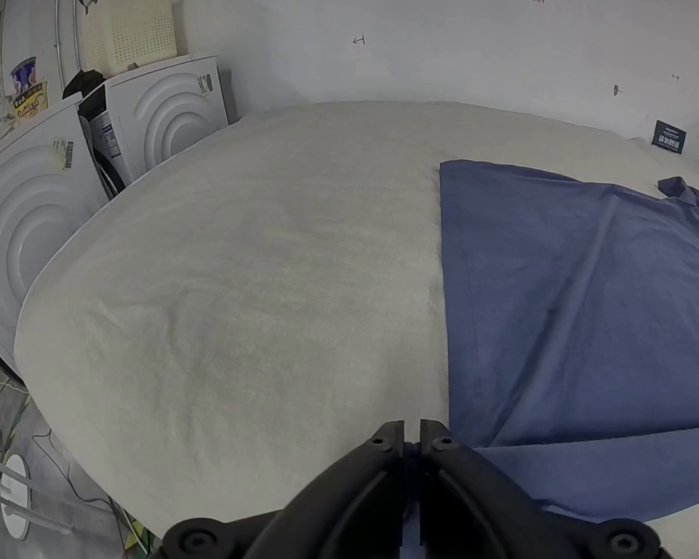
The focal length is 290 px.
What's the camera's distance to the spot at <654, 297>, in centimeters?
17.1 cm
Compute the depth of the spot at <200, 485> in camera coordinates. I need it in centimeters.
13.9 cm
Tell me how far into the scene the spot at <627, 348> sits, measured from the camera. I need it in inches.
5.8 in
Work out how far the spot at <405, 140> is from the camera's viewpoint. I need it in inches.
20.0 in
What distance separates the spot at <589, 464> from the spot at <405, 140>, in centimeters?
54.7 cm
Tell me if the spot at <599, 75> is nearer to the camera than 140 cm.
yep
